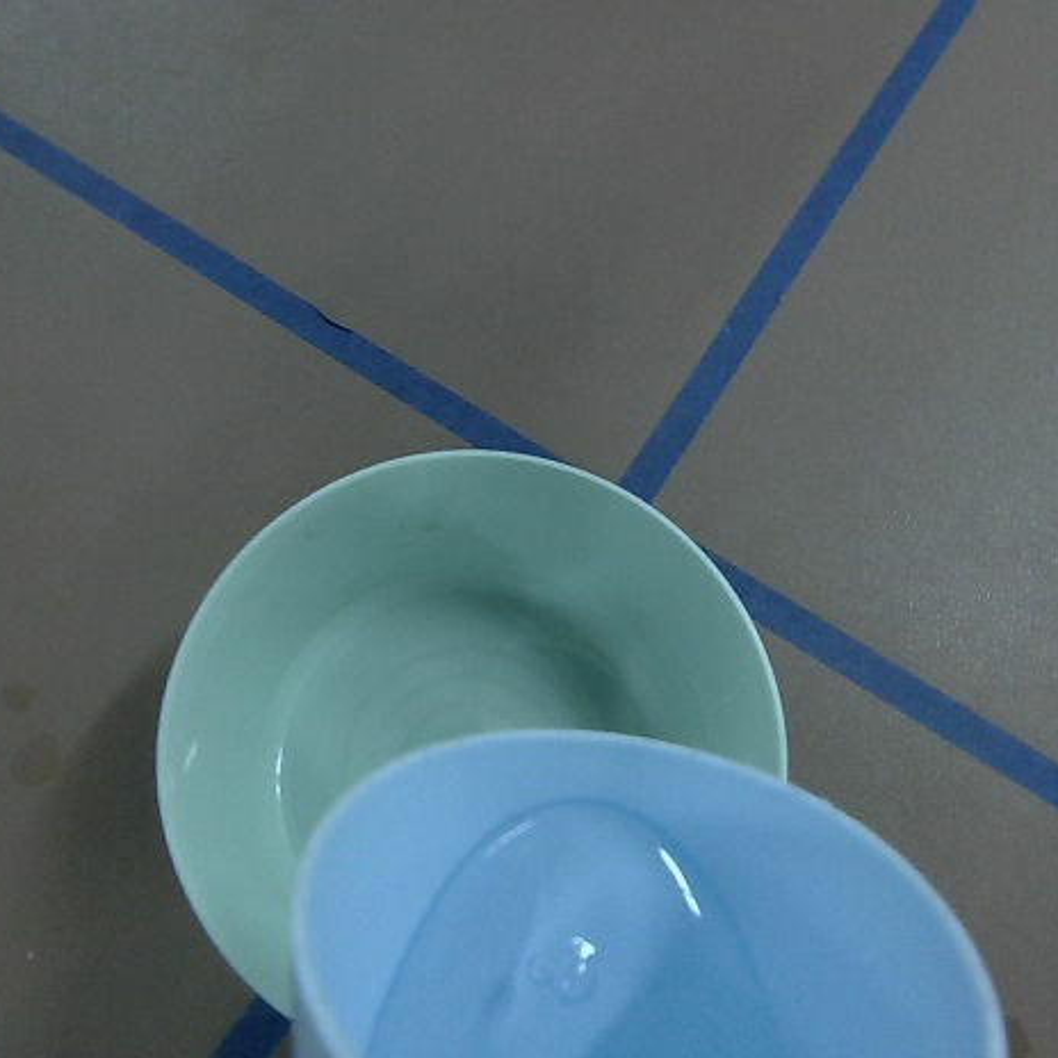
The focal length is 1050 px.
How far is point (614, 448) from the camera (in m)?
0.28
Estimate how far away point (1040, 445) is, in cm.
28.2
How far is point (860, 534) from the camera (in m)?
0.27
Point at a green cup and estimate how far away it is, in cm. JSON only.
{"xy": [438, 598], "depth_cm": 24.9}
